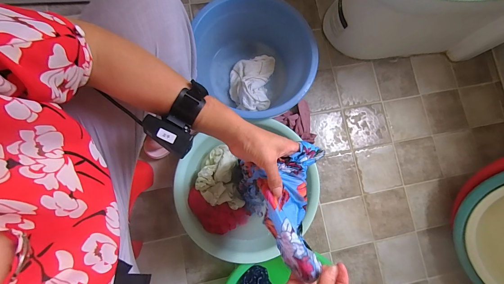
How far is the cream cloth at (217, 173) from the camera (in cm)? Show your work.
Endpoints: (219, 144), (219, 205)
Actual span ~ 17.1 cm
Span in pixels = 205 - 144 = 61 px
Focal length ~ 250 px
Depth = focal length * actual span / span in pixels = 250 * 17.1 / 61 = 70.1 cm
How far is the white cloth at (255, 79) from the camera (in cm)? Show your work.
Endpoints: (255, 56), (255, 111)
Actual span ~ 17.5 cm
Span in pixels = 111 - 56 = 55 px
Depth = focal length * actual span / span in pixels = 250 * 17.5 / 55 = 79.5 cm
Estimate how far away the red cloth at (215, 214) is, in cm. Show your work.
Endpoints: (187, 197), (246, 222)
Actual span ~ 17.9 cm
Span in pixels = sqrt((246 - 187)**2 + (222 - 197)**2) = 64 px
Depth = focal length * actual span / span in pixels = 250 * 17.9 / 64 = 69.9 cm
